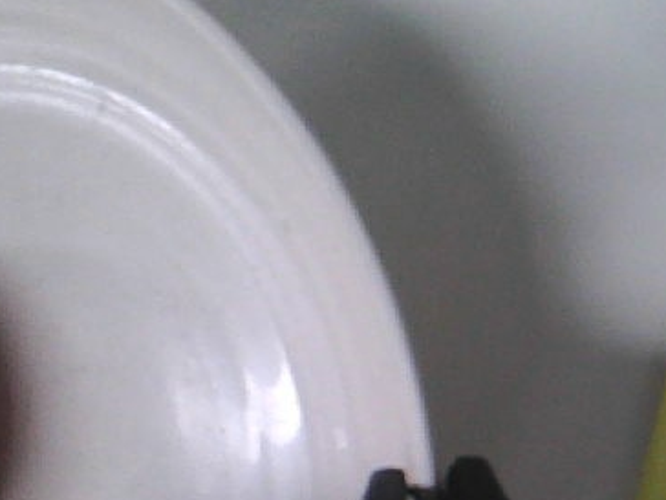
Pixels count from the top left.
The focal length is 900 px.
(1) The point at [150, 231] or the point at [390, 141], which one's closer?
Solution: the point at [150, 231]
(2) Checking: how far is the point at [88, 6] from my camera right now, in centimetres?
Solution: 13.3cm
(3) I'm trying to figure out if the point at [663, 304] or the point at [158, 204] is closer to the camera. Which?
Solution: the point at [158, 204]
